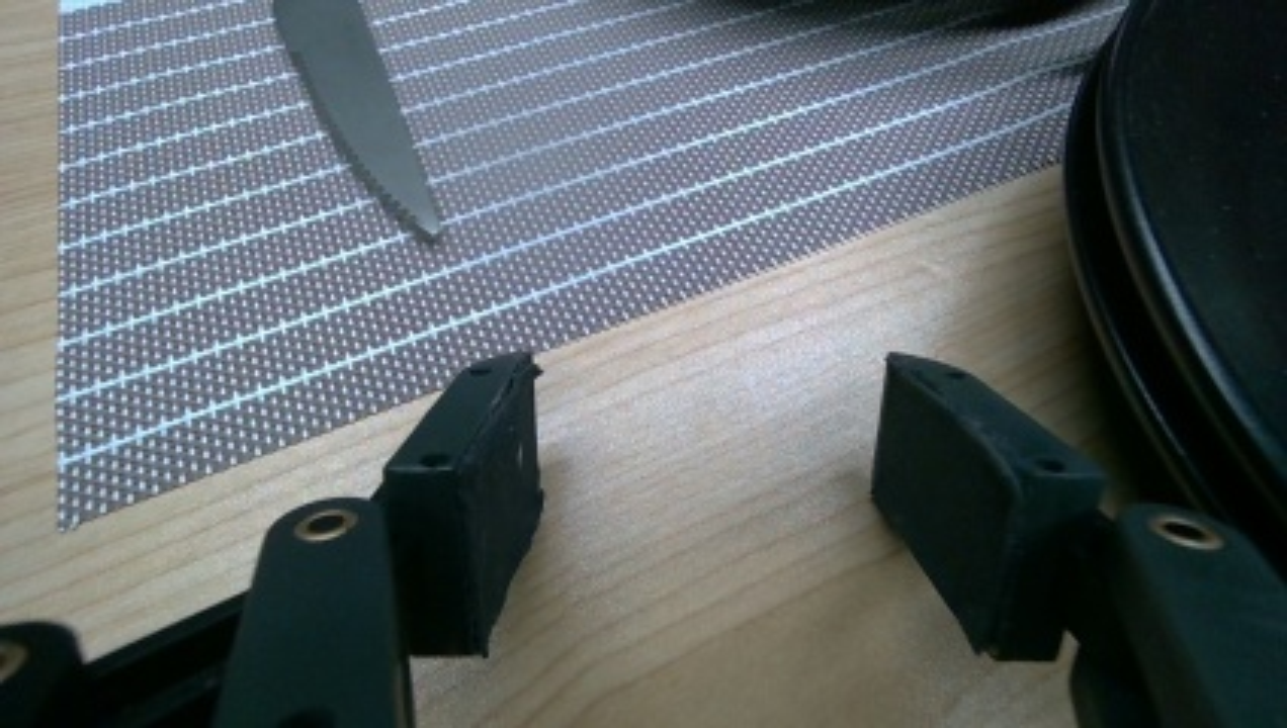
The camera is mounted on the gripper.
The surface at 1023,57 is 0.0 centimetres above the table.
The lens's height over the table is 10.1 centimetres.
